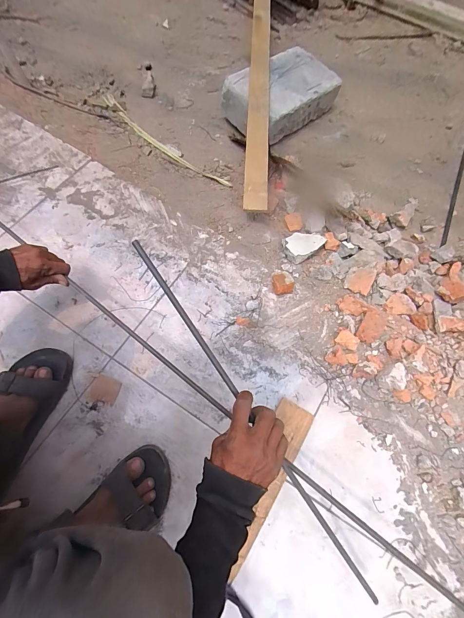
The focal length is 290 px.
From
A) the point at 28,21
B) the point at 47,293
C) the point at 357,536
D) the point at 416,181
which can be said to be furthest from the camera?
the point at 28,21

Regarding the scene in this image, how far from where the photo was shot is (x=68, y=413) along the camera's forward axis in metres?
0.548

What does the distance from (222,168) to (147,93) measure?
37.5 centimetres

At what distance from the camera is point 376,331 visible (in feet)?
1.991

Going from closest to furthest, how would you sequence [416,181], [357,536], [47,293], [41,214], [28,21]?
[357,536], [47,293], [41,214], [416,181], [28,21]

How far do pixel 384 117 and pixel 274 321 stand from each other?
32.28 inches

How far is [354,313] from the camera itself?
63.5 cm

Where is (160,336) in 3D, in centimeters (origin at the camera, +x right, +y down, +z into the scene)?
(-15.1, 5.9, 61.4)

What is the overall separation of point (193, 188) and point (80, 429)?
61.5cm

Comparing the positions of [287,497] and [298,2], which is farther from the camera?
[298,2]

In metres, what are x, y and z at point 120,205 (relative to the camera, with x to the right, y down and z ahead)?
(-0.275, -0.255, 0.722)

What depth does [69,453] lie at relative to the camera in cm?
52.5

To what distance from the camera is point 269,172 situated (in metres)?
0.823

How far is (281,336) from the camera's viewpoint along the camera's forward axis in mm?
627

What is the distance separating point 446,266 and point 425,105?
2.126ft

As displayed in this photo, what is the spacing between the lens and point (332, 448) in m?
0.549

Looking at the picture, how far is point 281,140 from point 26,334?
85.8cm

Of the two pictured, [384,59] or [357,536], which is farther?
[384,59]

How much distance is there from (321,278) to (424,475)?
426mm

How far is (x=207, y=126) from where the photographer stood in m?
0.905

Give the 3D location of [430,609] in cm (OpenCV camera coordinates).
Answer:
(31.8, 48.3, 46.9)

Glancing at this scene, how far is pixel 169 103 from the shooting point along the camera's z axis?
926 millimetres

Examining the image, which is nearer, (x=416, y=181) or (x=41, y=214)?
(x=41, y=214)
